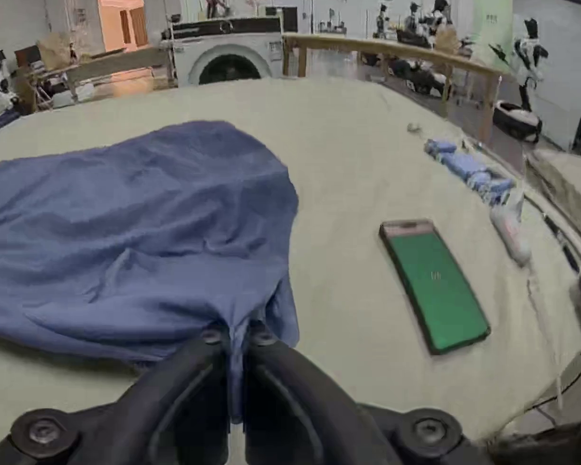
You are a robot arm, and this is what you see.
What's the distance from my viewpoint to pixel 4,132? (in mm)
Judging by eye, pixel 4,132 is 580 millimetres from the camera.

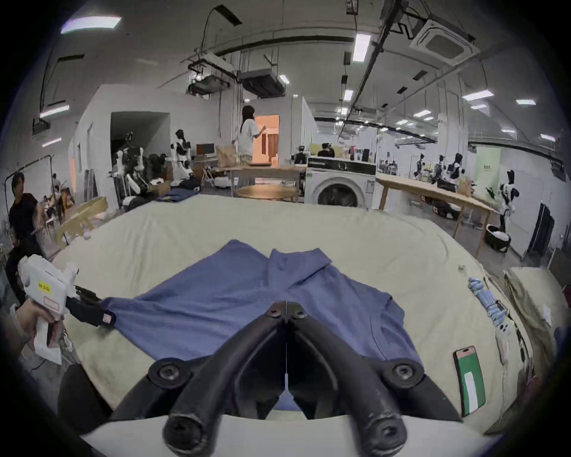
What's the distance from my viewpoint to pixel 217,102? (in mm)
Judging by eye, pixel 217,102 is 4718 millimetres from the camera.

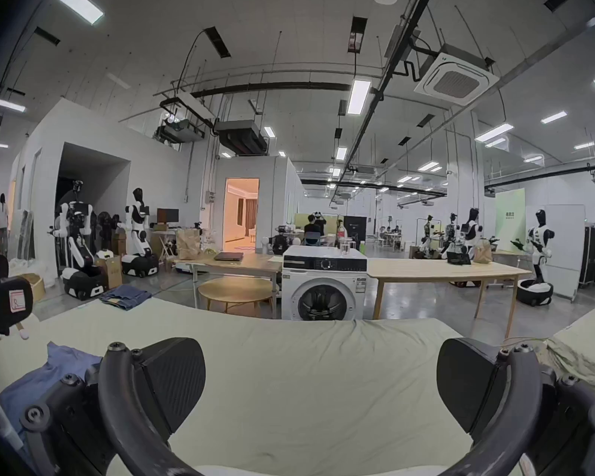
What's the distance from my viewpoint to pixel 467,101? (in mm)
Judging by eye, pixel 467,101 is 2159 millimetres from the camera.

